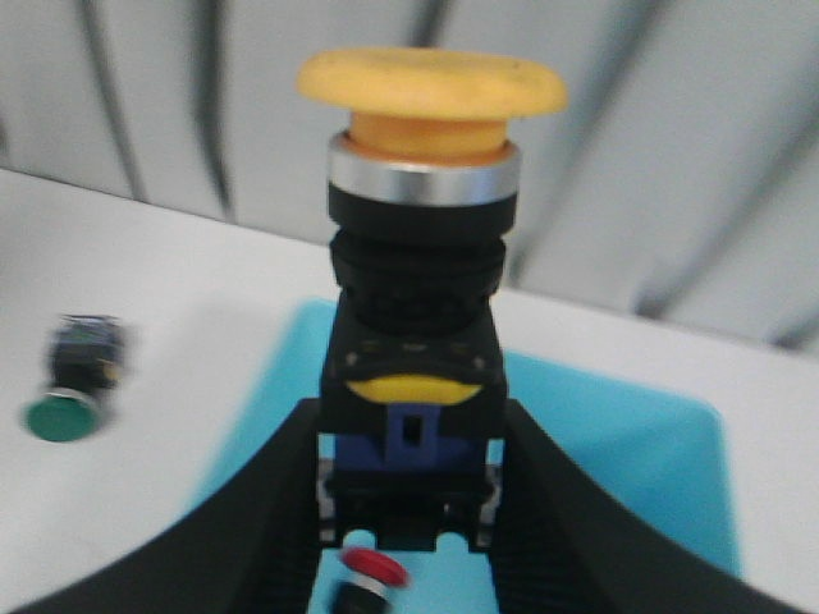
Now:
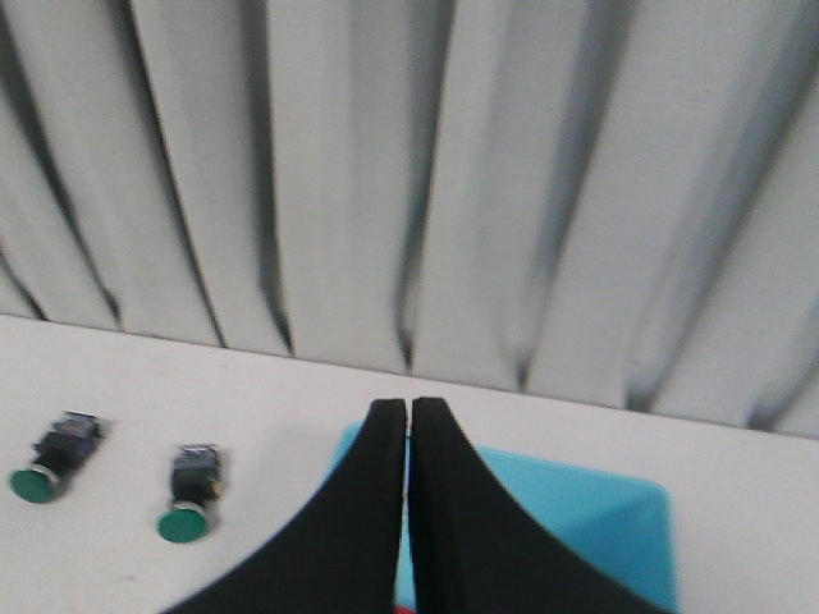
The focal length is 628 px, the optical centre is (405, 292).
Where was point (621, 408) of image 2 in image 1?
[629, 312]
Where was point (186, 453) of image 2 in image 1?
[73, 324]
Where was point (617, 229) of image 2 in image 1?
[698, 60]
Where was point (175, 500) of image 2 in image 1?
[54, 386]
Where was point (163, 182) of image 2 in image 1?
out of view
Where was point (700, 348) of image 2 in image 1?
[751, 245]
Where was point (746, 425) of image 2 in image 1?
[771, 346]
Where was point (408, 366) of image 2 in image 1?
hidden
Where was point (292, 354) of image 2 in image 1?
[230, 219]
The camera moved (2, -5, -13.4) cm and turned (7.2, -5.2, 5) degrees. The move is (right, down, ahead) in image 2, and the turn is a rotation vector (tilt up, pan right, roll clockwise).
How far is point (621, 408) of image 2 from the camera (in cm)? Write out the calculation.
In image 1: (629, 312)
Lens distortion: small
Corrected for the turn = (629, 312) rotated by (-7.2, 5.2, -5) degrees = (703, 371)
Shift in x = 703 - 621 = 82 px
Pixels from centre = 703 - 405 = 298 px
Depth = (focal length * move right - pixels from centre * move ahead) / shift = (628 * 2 - 298 * (-13.4)) / 82 = (1256 - (-3993.2)) / 82 = 5249.2 / 82 = 64.0 cm
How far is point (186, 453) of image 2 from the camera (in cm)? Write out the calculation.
In image 1: (73, 324)
Lens distortion: small
Corrected for the turn = (73, 324) rotated by (-7.2, 5.2, -5) degrees = (145, 427)
Shift in x = 145 - 186 = -41 px
Pixels from centre = 145 - 405 = -260 px
Depth = (focal length * move right - pixels from centre * move ahead) / shift = (628 * 2 - (-260) * (-13.4)) / (-41) = (1256 - 3484) / (-41) = -2228 / (-41) = 54.3 cm
